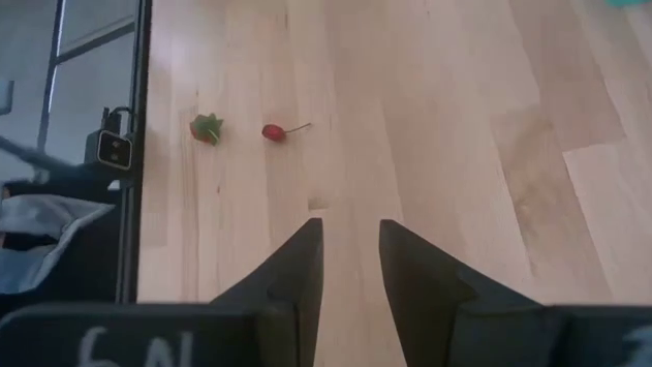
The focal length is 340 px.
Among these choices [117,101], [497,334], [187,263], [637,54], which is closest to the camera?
[497,334]

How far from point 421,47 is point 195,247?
33.4 cm

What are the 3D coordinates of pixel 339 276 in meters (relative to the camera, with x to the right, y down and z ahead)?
(0.013, 0.089, 0.322)

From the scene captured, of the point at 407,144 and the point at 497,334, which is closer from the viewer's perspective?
the point at 497,334

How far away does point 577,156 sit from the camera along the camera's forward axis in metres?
0.280

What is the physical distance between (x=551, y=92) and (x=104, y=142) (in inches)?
19.25

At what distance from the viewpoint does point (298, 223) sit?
35.0 centimetres

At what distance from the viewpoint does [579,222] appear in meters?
0.268

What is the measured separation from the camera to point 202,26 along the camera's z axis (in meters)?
0.472

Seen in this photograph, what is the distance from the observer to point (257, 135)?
0.394 meters

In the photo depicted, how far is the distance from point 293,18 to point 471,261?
34.6 cm

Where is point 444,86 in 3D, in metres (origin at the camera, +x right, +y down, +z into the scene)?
(0.118, -0.096, 0.333)

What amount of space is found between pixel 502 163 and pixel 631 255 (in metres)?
0.112

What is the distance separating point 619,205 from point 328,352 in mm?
271

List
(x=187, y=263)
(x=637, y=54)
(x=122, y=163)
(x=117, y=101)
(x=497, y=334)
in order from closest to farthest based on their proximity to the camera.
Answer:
(x=497, y=334) < (x=637, y=54) < (x=187, y=263) < (x=122, y=163) < (x=117, y=101)

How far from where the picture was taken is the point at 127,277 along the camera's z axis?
0.406 meters

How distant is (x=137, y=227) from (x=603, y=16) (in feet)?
1.791

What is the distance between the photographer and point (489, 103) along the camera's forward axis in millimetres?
314

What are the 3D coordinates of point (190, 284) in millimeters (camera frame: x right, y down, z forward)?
(-154, 115, 377)

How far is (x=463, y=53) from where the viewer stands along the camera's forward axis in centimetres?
33.4

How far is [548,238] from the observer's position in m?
0.273

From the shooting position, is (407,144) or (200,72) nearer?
(407,144)
